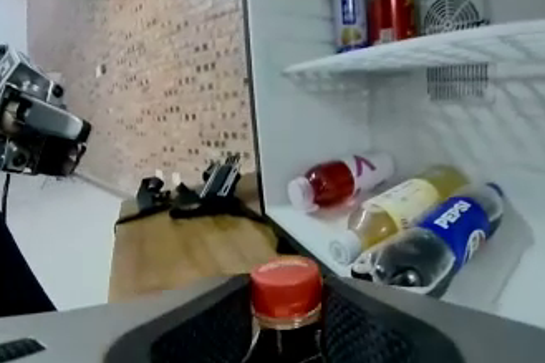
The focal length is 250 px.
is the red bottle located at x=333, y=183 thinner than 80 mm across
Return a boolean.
true
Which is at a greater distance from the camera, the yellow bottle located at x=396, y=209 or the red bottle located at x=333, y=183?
the red bottle
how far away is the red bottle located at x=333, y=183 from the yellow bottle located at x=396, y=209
12.9 cm
